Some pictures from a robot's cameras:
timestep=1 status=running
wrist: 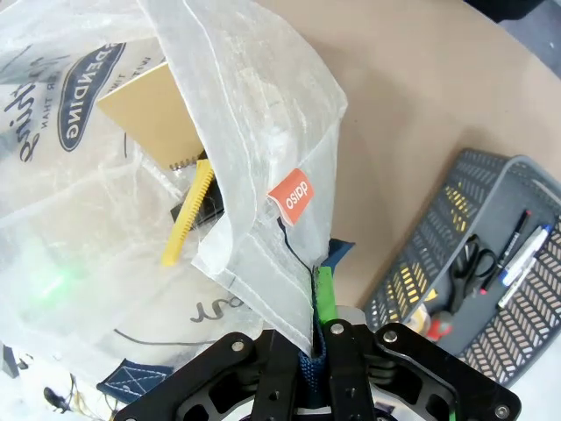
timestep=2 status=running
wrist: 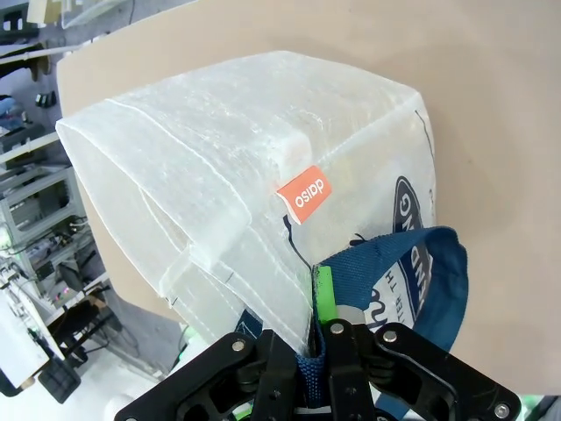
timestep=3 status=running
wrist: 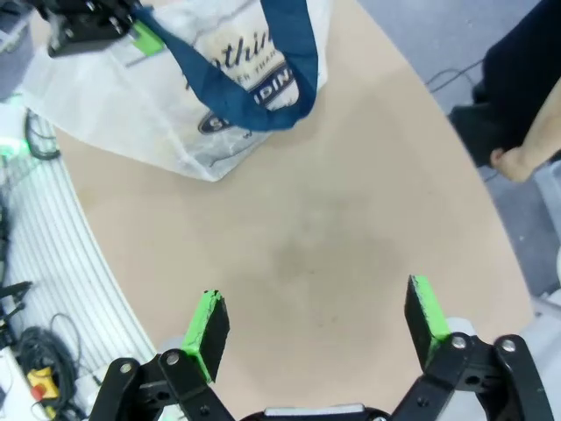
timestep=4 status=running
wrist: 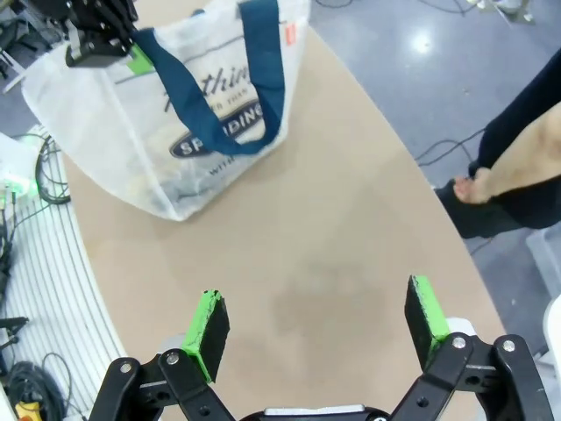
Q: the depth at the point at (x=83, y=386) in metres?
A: Estimated at 0.495 metres.
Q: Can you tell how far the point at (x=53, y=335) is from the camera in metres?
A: Estimated at 0.527 metres.
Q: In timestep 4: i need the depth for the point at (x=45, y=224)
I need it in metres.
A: Somewhere near 0.595 metres.
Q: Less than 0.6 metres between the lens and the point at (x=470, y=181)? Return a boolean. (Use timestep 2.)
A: true
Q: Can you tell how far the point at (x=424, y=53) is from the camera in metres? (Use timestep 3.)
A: Roughly 1.094 metres.
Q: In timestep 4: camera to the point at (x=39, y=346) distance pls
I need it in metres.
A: Its depth is about 0.523 metres.
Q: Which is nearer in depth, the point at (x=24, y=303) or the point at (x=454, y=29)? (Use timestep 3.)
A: I'd say the point at (x=24, y=303).
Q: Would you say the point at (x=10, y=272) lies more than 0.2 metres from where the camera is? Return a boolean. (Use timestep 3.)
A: true
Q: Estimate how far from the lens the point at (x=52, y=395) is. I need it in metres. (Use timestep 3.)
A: The camera is 0.527 metres from the point at (x=52, y=395).
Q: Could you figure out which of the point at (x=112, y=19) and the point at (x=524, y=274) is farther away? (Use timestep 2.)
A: The point at (x=112, y=19) is deeper.
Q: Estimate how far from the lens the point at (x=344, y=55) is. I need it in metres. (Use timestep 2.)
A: It's 0.321 metres away.
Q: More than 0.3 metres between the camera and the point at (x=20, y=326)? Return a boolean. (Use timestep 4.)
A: true
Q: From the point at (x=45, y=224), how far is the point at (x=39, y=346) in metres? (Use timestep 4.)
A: Around 0.277 metres.
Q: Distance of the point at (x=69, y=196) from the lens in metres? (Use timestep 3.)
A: Close to 0.548 metres.
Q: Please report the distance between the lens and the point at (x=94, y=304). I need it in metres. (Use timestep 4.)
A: Approximately 0.538 metres.
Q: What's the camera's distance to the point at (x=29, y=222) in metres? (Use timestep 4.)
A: Maybe 0.605 metres.
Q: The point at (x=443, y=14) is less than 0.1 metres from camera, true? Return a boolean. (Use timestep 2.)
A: false
